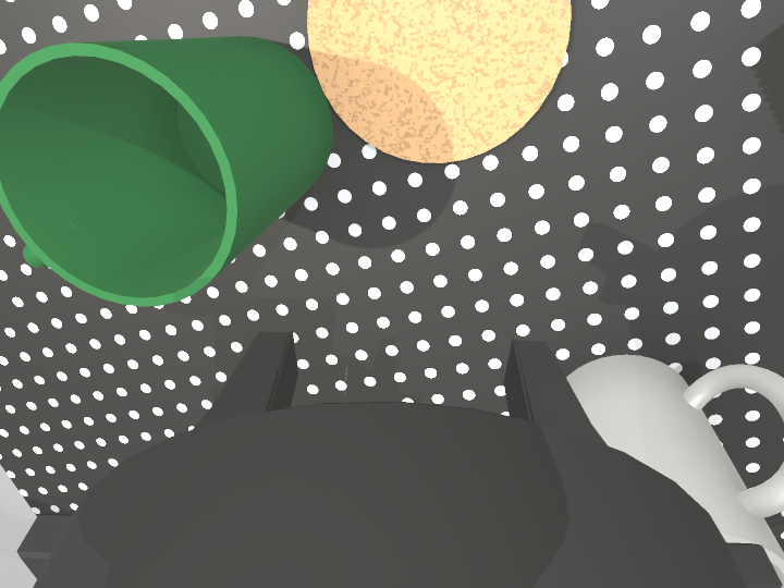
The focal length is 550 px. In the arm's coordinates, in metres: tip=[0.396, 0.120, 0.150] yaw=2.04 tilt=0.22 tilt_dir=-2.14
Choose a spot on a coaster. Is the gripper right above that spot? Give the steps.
Coaster: pixel (437, 70)
Where the gripper would land: (446, 177)
Error right in the image ≈ -0.006 m
Error up in the image ≈ 0.045 m
Image right, in the arm's axes = (cos(yaw), sin(yaw)) = (cos(2.04), sin(2.04)) = (-0.452, 0.892)
Image up, in the arm's axes = (-sin(yaw), cos(yaw)) = (-0.892, -0.452)
Move = error right × image right + error up × image up = -0.006 × (-0.452, 0.892) + 0.045 × (-0.892, -0.452) = (-0.037, -0.026) m
Goal = tip + move = (0.396, 0.120) + (-0.037, -0.026) = (0.359, 0.094) m
Length of the move = √((-0.037)² + (-0.026)²) = 0.045 m
Lined up (within 0.02 m)? 0.045 ≥ 0.02, so no
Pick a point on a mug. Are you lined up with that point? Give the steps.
Mug: pixel (149, 164)
Where the gripper would land: (446, 177)
Error right in the image ≈ -0.121 m
Error up in the image ≈ 0.006 m
Image right, in the arm's axes = (cos(yaw), sin(yaw)) = (cos(2.04), sin(2.04)) = (-0.452, 0.892)
Image up, in the arm's axes = (-sin(yaw), cos(yaw)) = (-0.892, -0.452)
Move = error right × image right + error up × image up = -0.121 × (-0.452, 0.892) + 0.006 × (-0.892, -0.452) = (0.049, -0.111) m
Goal = tip + move = (0.396, 0.120) + (0.049, -0.111) = (0.445, 0.009) m
Length of the move = √(0.049² + (-0.111)²) = 0.121 m
Lined up (within 0.02 m)? 0.121 ≥ 0.02, so no
